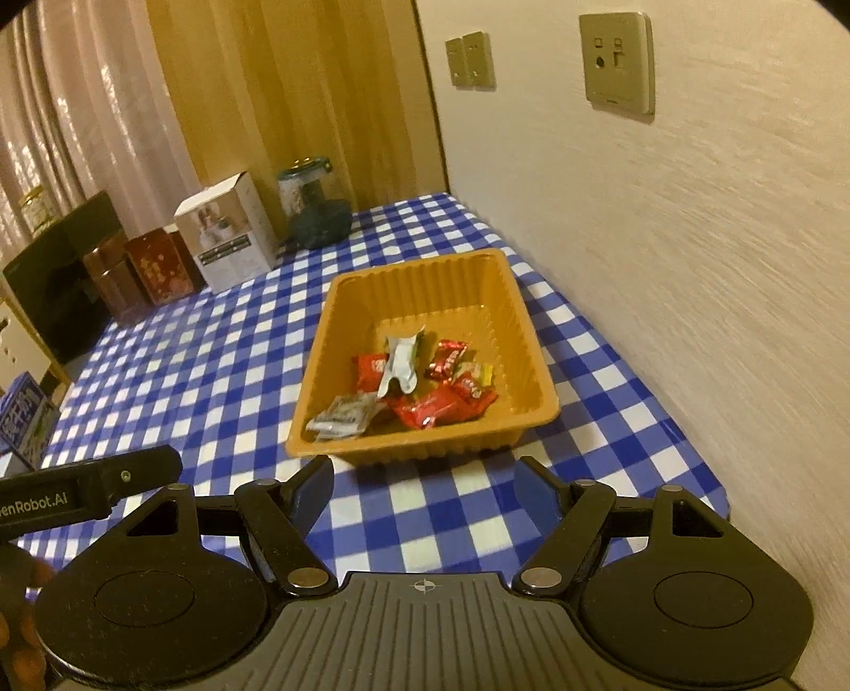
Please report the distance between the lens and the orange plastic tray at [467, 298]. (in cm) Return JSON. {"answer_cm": 48.7}
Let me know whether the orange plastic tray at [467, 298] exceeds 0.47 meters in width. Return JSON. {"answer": false}
